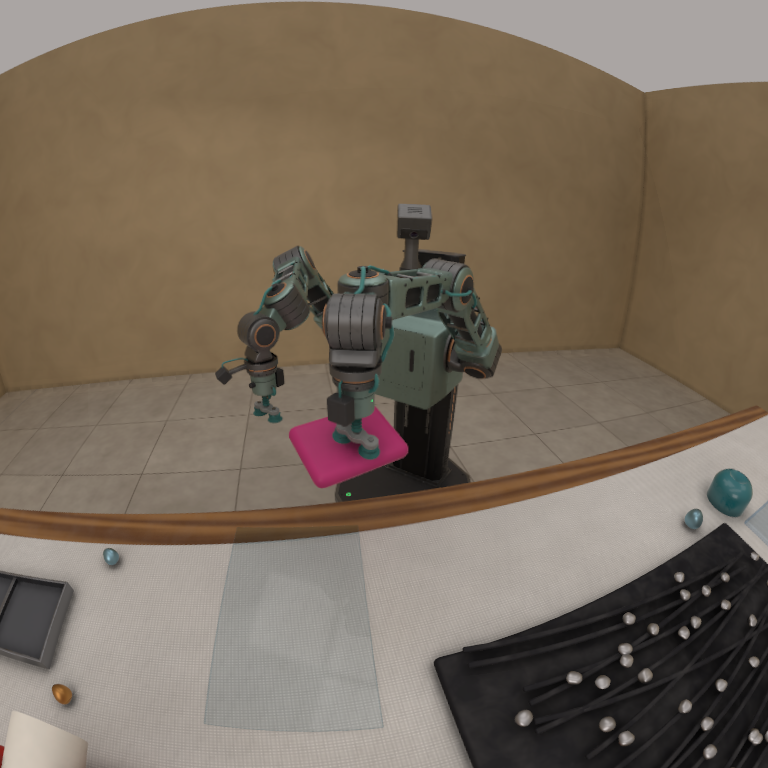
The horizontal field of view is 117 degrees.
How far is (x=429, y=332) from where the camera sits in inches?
40.59

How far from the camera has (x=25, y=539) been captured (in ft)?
1.531

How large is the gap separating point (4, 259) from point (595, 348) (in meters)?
6.257

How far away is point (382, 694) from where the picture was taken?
35.7cm

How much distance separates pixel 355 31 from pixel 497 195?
189.3 cm

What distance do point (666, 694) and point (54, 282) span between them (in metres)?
4.046

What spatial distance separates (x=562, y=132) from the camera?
276.2 centimetres

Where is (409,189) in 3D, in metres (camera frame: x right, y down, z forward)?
(0.207, -1.576, 2.773)

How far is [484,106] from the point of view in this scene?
8.374 feet

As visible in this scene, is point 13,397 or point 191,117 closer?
point 191,117

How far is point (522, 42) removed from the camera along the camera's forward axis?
2.292 meters

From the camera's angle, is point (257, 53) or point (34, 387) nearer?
point (257, 53)

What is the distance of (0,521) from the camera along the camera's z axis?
52.8cm

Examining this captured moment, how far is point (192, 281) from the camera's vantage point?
268.5 cm

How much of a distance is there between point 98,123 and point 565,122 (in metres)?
4.142

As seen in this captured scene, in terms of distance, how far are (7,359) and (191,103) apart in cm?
297.5

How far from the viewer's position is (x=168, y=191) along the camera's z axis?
7.637ft

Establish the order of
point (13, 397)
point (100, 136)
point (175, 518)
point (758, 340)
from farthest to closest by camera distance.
point (13, 397), point (758, 340), point (100, 136), point (175, 518)

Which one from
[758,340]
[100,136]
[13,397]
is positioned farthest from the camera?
[13,397]

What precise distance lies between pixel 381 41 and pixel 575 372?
3.400 metres

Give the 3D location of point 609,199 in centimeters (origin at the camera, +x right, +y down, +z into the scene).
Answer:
(238.2, -194.9, 315.6)

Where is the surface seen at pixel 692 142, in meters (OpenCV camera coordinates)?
(3.116, -2.439, 2.326)
